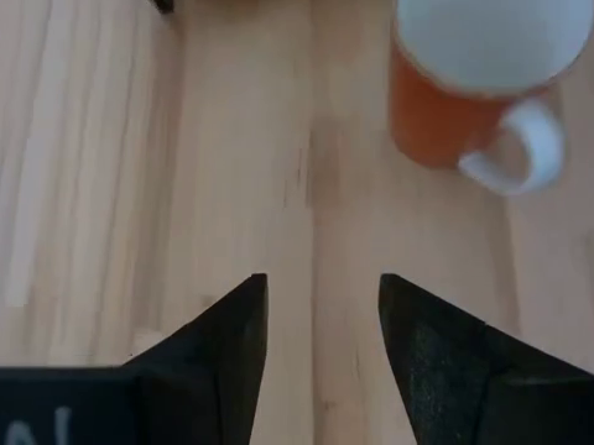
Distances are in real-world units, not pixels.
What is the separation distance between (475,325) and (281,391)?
231mm

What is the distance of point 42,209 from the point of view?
0.34 m

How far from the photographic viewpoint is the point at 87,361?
11.91 inches

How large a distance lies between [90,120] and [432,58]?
0.30m

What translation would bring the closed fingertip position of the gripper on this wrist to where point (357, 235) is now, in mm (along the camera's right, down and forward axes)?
(35, -11, 189)

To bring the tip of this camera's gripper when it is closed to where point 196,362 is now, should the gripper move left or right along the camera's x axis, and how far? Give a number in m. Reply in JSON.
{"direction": "left", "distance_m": 0.025}

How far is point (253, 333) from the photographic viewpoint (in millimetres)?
80

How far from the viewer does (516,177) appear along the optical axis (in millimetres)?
292

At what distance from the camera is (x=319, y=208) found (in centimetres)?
30.7

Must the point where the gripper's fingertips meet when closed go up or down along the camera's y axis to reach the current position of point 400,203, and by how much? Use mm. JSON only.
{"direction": "up", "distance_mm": 34}

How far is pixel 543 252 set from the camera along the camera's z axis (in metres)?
0.28

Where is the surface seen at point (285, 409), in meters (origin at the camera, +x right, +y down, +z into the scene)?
(-0.008, 0.130, 0.275)

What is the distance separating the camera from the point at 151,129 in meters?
0.34

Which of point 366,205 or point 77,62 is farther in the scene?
point 77,62

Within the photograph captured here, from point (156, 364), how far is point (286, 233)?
245 mm

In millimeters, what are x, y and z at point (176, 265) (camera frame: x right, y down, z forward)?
(-94, 33, 312)

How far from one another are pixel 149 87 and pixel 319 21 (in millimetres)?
161

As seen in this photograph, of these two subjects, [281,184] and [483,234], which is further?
[281,184]

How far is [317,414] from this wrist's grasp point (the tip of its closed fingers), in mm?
197

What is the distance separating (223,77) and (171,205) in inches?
4.77

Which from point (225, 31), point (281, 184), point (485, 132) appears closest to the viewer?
point (485, 132)

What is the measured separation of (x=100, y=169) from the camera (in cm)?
34.2

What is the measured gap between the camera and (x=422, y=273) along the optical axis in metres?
0.28

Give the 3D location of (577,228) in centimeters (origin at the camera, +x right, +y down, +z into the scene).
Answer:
(19.5, 0.4, 27.8)

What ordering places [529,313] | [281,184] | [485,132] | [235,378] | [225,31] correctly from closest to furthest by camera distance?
[235,378] → [485,132] → [529,313] → [281,184] → [225,31]

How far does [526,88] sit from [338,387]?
212 mm
